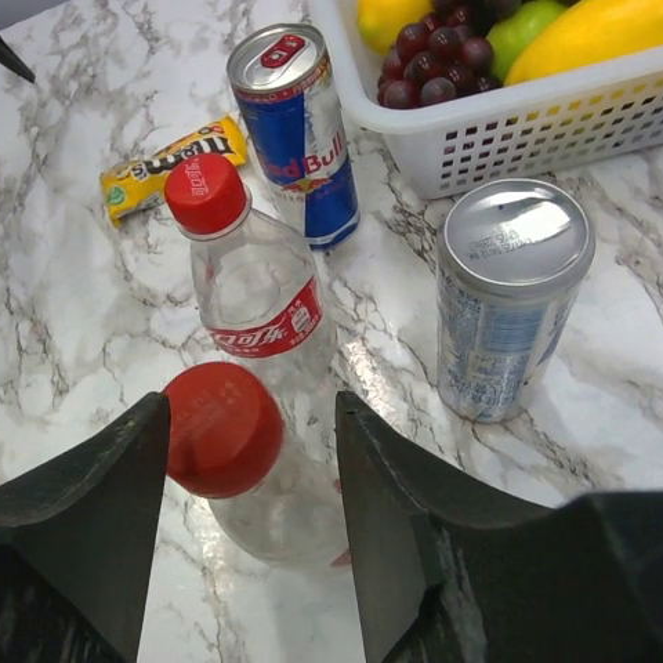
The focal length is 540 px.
If this photo were flipped left-to-right, on which side would the silver-blue soda can at (x=511, y=311) appear, right or left? Answer: left
Scanning the image like a line of English text, which would you come to first, the Red Bull can at (x=297, y=131) or the silver-blue soda can at (x=511, y=311)? Answer: the Red Bull can
Suppose a person claims the silver-blue soda can at (x=511, y=311) is farther from the lens than the Red Bull can at (x=297, y=131). Is that person right or wrong? Answer: wrong
